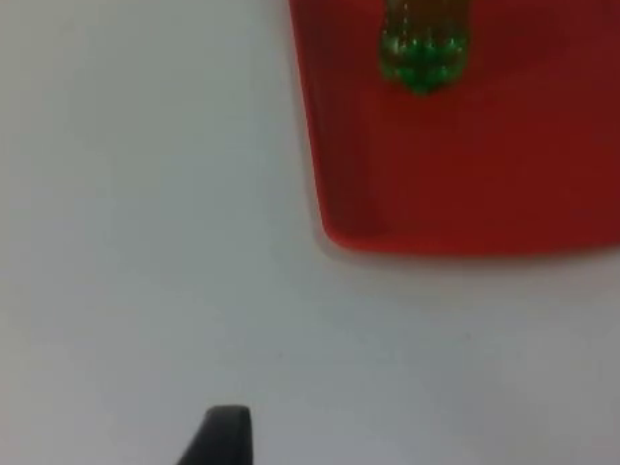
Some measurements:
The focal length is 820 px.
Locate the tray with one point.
(x=510, y=166)
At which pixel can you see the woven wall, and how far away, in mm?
not in the image
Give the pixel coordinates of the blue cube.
not in the image
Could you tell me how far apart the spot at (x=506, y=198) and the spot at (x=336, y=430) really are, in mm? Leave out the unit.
189
